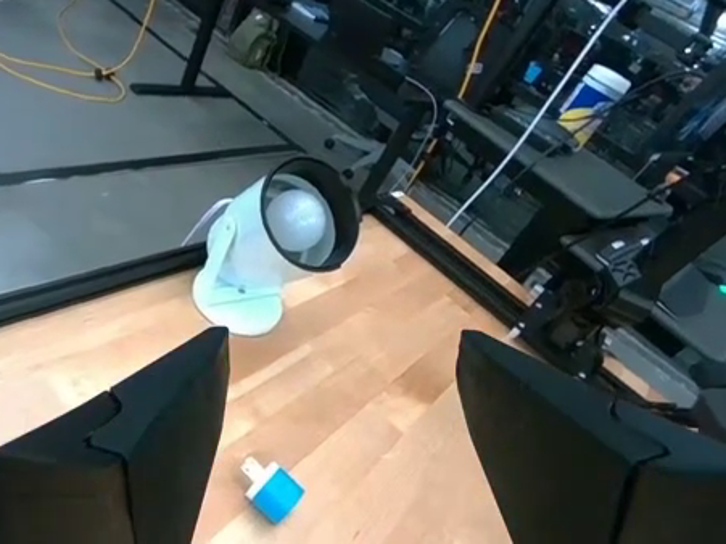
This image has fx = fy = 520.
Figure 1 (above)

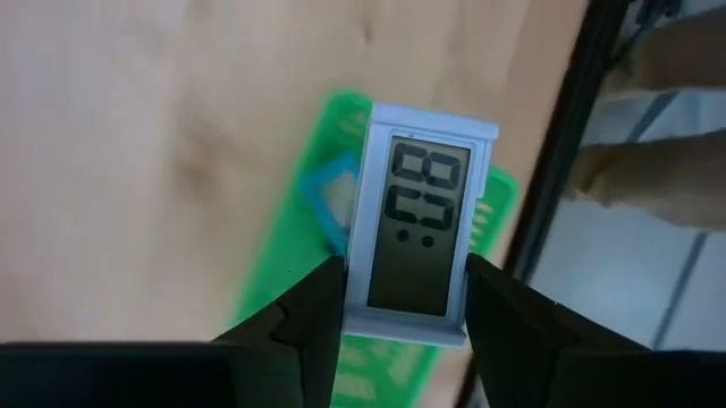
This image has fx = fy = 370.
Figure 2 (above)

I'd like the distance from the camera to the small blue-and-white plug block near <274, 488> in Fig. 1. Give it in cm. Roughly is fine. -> ~40 cm.
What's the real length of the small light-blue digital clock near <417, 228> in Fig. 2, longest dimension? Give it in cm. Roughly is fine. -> ~6 cm.
